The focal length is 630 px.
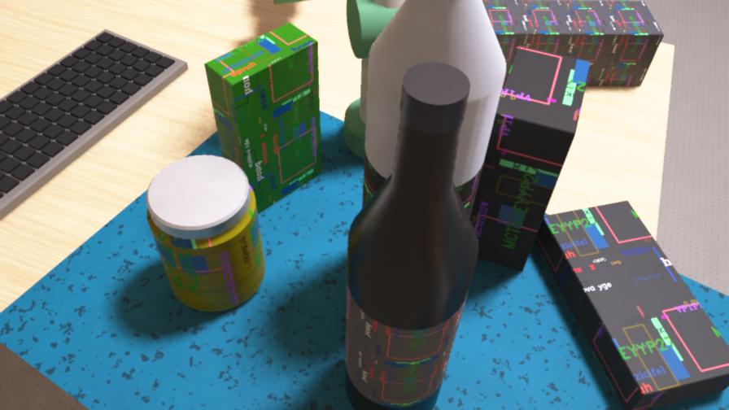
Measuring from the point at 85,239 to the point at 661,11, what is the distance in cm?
257.0

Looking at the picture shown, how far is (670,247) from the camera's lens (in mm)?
1753

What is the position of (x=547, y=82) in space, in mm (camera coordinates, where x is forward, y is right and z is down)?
(488, 141, -95)

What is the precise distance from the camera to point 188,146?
67.6cm

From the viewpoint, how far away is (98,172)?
0.648 meters

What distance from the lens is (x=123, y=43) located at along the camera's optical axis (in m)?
0.767

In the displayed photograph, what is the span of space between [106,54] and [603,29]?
1.899ft

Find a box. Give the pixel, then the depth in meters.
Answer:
[526, 152], 0.478 meters

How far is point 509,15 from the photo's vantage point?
72.7cm

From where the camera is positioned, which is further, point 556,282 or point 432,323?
point 556,282

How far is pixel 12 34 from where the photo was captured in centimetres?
79.8

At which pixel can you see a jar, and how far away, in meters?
[207, 232], 0.463 meters

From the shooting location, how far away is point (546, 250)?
582 millimetres

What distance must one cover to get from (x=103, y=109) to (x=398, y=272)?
48.2 centimetres

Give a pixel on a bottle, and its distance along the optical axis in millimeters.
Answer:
(411, 254), 330 millimeters

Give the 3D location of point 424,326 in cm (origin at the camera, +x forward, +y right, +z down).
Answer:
(36.7, 3.5, 7.1)

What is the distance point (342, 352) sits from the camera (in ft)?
1.714

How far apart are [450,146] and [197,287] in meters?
0.294

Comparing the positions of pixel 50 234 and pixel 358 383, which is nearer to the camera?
pixel 358 383

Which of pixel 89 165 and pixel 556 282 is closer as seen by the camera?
pixel 556 282
